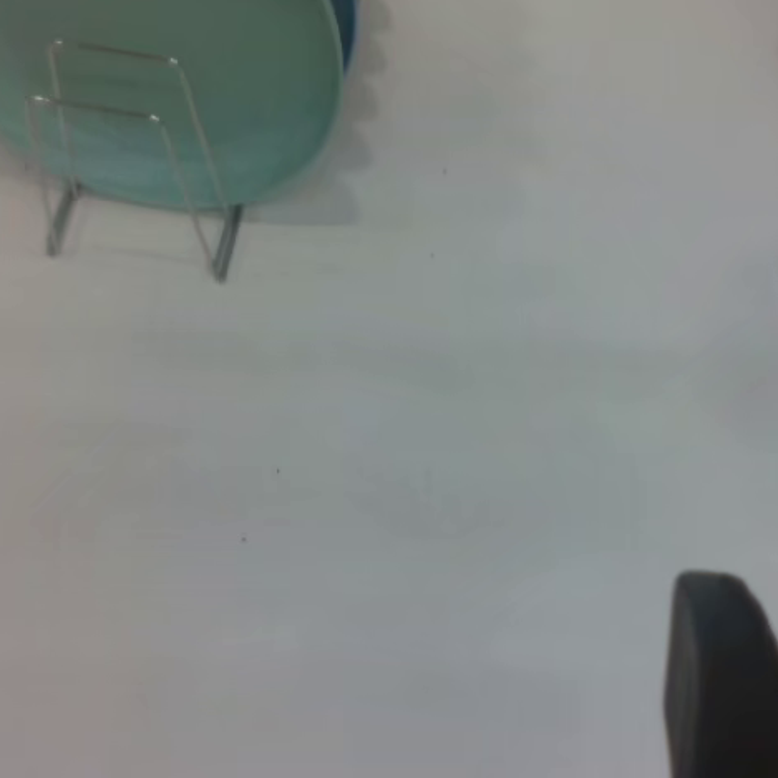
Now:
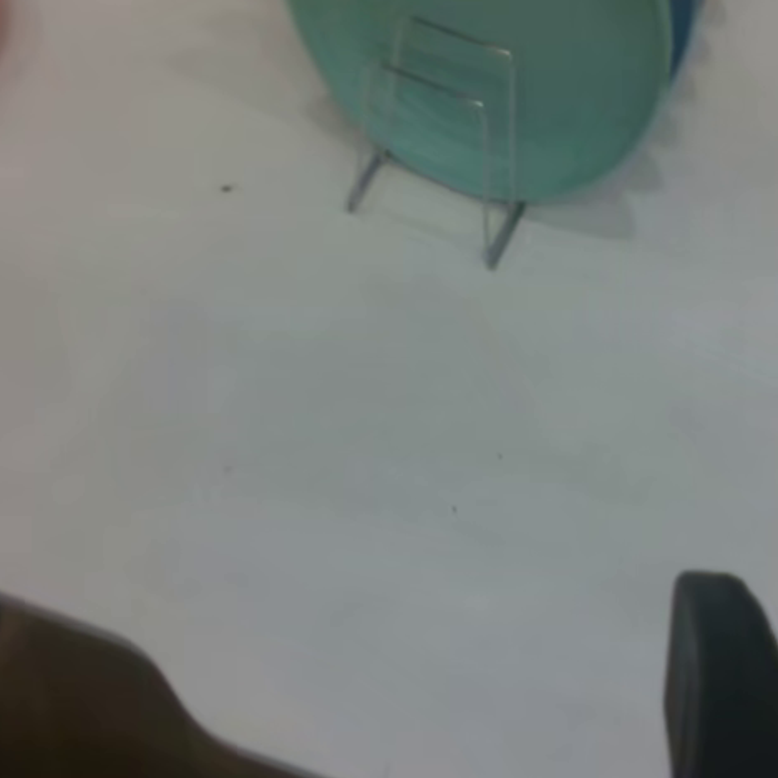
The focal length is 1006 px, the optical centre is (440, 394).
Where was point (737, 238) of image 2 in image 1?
[455, 196]
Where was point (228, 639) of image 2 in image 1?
[28, 745]
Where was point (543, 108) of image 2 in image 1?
[228, 108]
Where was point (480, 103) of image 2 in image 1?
[156, 118]
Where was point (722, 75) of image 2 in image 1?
[404, 38]
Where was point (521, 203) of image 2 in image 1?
[237, 206]
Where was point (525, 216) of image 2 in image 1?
[244, 219]
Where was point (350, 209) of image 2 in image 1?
[53, 252]
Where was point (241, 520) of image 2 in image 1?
[12, 614]
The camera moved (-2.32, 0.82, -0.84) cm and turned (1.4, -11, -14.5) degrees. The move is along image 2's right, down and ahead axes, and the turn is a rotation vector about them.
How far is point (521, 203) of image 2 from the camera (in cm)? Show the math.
Same point in image 1: (237, 206)
Lens distortion: small
With the camera's turn undone = (237, 206) rotated by (-1.4, 11, 14.5) degrees = (480, 214)
Shift in x = 480 - 521 = -41 px
Pixels from centre = 480 - 440 = 40 px
Depth = (focal length × move right - pixels from centre × move ahead) / shift = (1006 × (-2.32) - 40 × (-0.84)) / (-41) = (-2333.92 - (-33.6)) / (-41) = -2300.32 / (-41) = 56.1 cm
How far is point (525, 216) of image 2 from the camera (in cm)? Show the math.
Same point in image 1: (244, 219)
Lens distortion: small
With the camera's turn undone = (244, 219) rotated by (-1.4, 11, 14.5) degrees = (484, 228)
Shift in x = 484 - 525 = -41 px
Pixels from centre = 484 - 440 = 44 px
Depth = (focal length × move right - pixels from centre × move ahead) / shift = (1006 × (-2.32) - 44 × (-0.84)) / (-41) = (-2333.92 - (-36.96)) / (-41) = -2296.96 / (-41) = 56.0 cm
